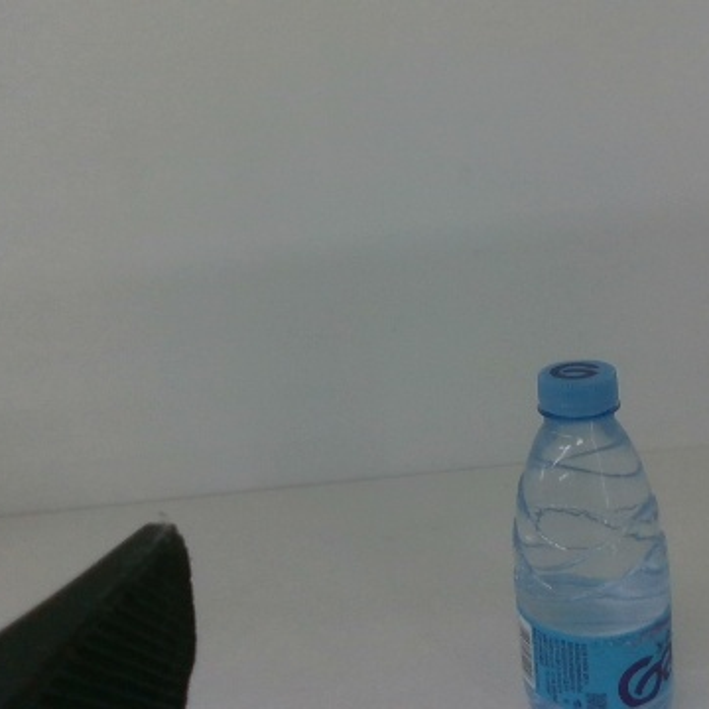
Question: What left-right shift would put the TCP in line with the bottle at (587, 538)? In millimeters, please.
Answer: I'd say 63 millimeters to the right.

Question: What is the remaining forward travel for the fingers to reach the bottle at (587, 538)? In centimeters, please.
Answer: 20.6 centimeters or so.

